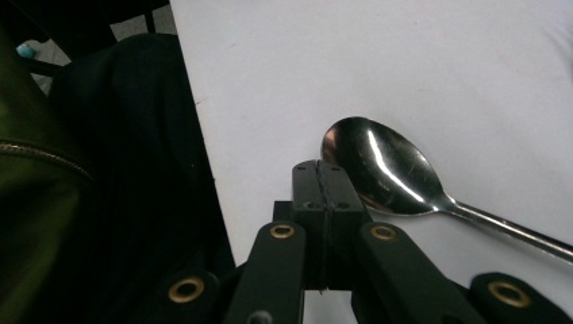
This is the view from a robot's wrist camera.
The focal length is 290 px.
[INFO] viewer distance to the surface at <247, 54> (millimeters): 177
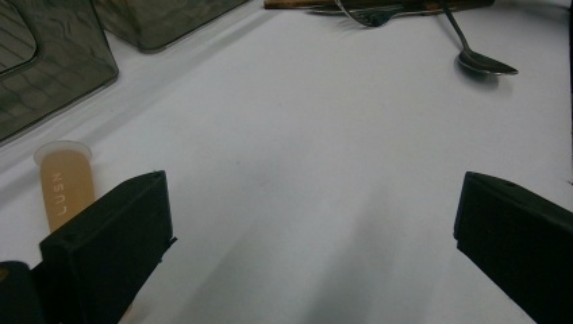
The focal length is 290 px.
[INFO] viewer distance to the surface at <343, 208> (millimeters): 144
